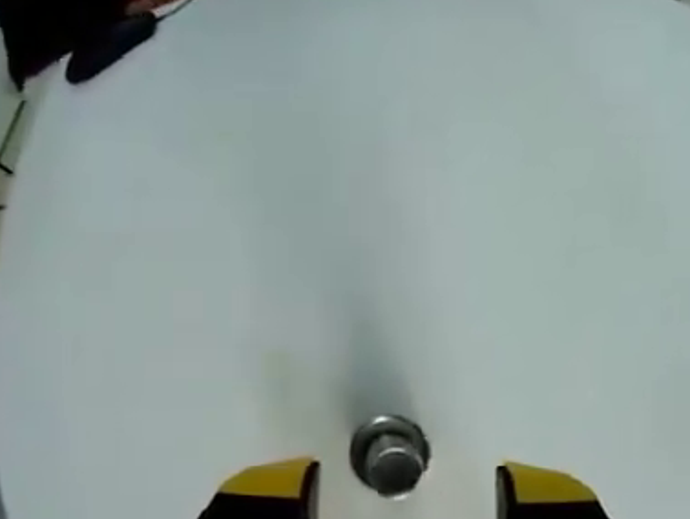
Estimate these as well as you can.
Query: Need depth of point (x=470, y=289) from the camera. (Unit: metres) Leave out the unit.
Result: 0.195
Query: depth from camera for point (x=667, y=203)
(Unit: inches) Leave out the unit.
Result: 8.1
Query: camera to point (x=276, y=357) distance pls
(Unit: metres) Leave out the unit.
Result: 0.190
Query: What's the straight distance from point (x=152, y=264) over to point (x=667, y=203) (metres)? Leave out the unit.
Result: 0.348
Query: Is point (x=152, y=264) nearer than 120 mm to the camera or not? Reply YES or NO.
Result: NO
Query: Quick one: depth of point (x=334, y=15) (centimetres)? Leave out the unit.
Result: 29.1
